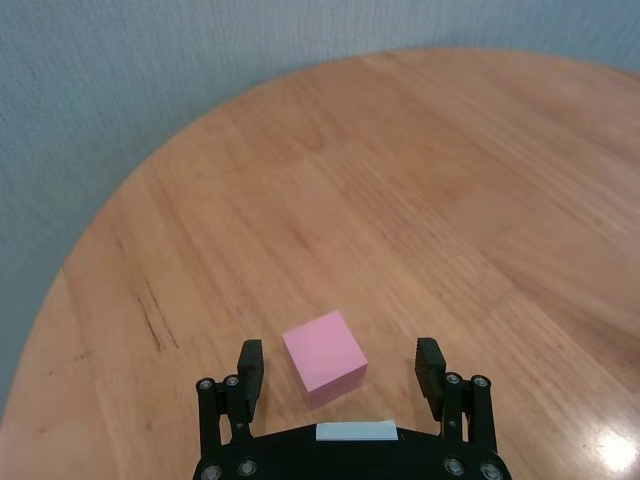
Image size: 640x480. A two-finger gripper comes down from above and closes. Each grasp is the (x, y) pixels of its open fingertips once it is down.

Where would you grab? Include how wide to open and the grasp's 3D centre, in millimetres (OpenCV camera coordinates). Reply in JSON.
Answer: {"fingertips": [[274, 390], [368, 345]], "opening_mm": 52, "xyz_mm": [4, 61, 195]}

